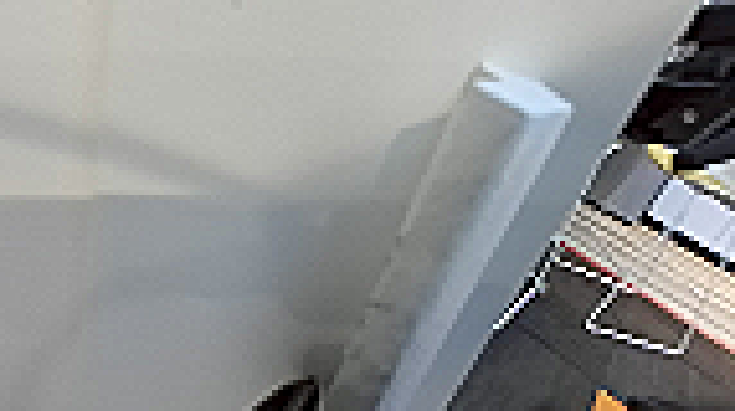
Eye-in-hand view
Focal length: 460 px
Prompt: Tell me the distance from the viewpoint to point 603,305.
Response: 2.20 meters

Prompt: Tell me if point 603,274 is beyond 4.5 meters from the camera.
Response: No

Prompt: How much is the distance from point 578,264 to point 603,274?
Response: 0.16 meters

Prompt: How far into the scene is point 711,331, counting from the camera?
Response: 2.31 meters

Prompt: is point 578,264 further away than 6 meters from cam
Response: No

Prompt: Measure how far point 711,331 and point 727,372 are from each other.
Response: 0.29 meters

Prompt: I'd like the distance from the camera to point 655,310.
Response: 2.36 meters

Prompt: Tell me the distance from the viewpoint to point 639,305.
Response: 2.34 meters

